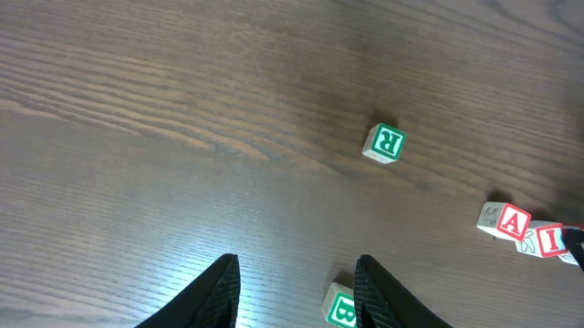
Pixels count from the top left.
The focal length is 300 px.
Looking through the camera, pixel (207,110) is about 12.4in away.
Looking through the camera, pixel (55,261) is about 11.4in away.
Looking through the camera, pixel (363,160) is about 12.6in away.
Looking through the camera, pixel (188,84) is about 12.4in away.
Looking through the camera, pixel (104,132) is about 12.0in away.
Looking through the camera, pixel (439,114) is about 13.0in away.
